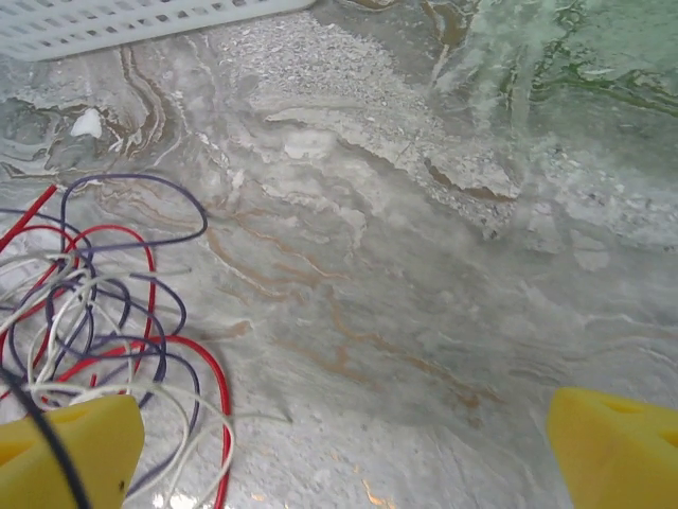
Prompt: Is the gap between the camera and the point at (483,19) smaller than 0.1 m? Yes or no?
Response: no

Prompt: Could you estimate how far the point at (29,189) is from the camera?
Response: 0.228 m

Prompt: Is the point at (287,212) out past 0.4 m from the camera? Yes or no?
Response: no

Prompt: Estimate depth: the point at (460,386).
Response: 0.152 m

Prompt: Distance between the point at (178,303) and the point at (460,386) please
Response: 0.126 m

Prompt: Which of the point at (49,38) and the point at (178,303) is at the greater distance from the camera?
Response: the point at (49,38)

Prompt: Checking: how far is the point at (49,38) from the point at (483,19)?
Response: 0.221 m

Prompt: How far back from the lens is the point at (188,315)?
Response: 0.186 m

